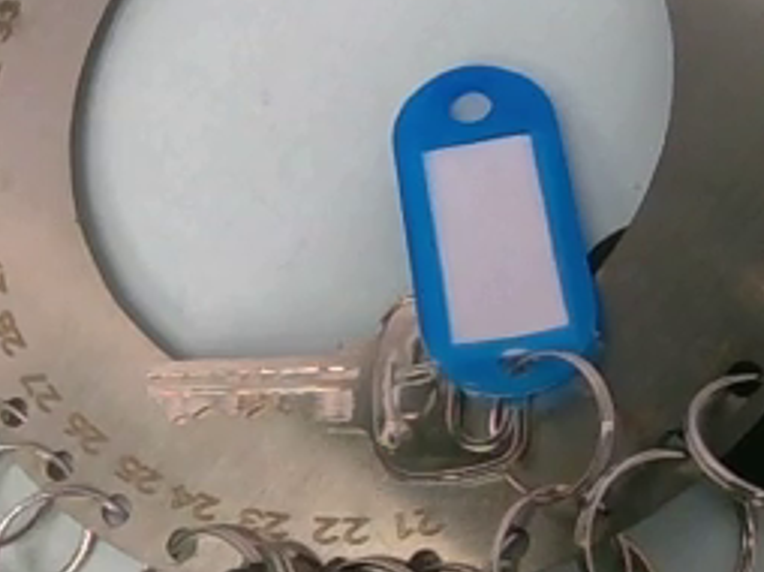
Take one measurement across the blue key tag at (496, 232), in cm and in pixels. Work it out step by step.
Actual span: about 2.2 cm
Endpoints: (411, 251), (579, 214)
Span in the image = sqrt((579 - 411)^2 + (251 - 214)^2) = 172 px
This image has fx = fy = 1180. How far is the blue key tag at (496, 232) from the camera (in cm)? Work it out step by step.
Distance from the camera = focal length * actual span / span in the image = 1180 * 2.2 / 172 = 15.1 cm
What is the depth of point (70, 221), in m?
0.177
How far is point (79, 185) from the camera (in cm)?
18.0
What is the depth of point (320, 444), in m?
0.160
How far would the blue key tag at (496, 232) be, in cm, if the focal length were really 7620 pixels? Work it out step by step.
Distance from the camera = focal length * actual span / span in the image = 7620 * 2.2 / 172 = 97.5 cm
